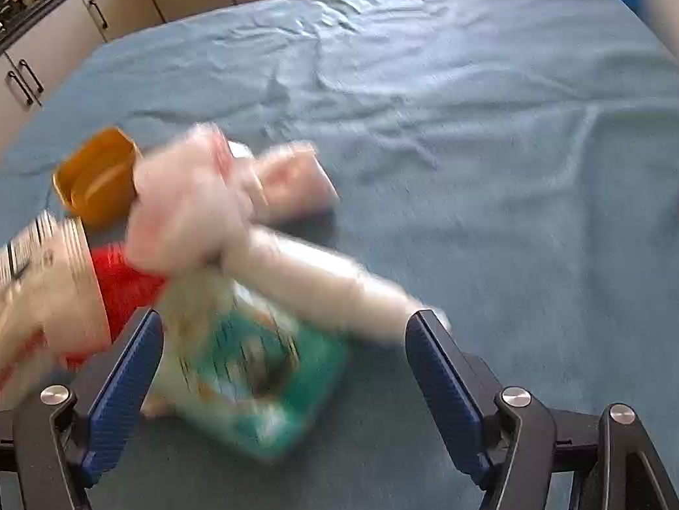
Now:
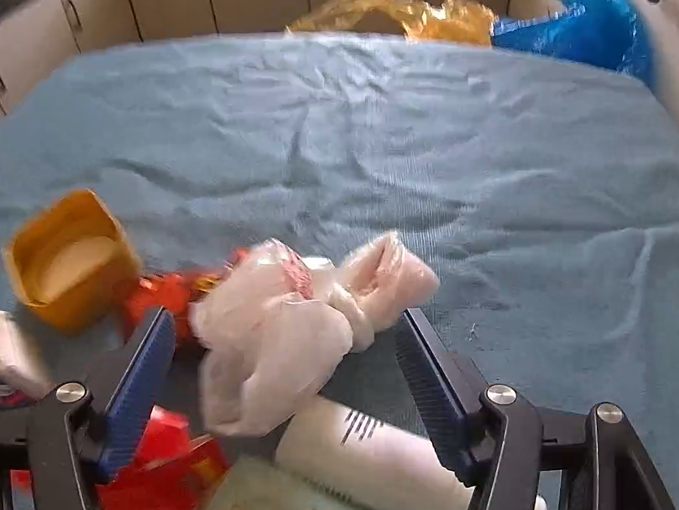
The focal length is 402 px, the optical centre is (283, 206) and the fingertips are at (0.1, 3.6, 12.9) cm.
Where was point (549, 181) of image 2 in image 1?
[493, 73]
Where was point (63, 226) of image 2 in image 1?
[96, 157]
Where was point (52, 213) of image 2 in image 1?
[87, 148]
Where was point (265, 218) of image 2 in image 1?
[246, 128]
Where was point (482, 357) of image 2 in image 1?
[409, 205]
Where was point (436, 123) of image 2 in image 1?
[393, 43]
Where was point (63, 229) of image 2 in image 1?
[96, 159]
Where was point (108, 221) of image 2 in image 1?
[129, 145]
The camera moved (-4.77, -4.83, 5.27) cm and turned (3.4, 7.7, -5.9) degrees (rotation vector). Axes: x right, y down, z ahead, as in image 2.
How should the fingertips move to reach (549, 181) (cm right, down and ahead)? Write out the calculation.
In image 1: (493, 73)
Lens distortion: too large to triangulate
Depth ≈ 21.2 cm
Right of the camera ≈ 16.8 cm
Down from the camera ≈ -1.6 cm
Offset = (right, down, depth) - fingertips = (16.8, -1.6, 21.2) - (0.1, 3.6, 12.9) = (16.7, -5.2, 8.3) cm
Would the fingertips close on that exact spot? no
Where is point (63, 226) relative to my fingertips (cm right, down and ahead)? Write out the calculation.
In image 1: (96, 157)
Lens distortion: too large to triangulate
Depth ≈ 20.3 cm
Right of the camera ≈ -12.4 cm
Down from the camera ≈ 1.1 cm
Offset = (right, down, depth) - fingertips = (-12.4, 1.1, 20.3) - (0.1, 3.6, 12.9) = (-12.5, -2.5, 7.4) cm
Would the fingertips close on that exact spot? no
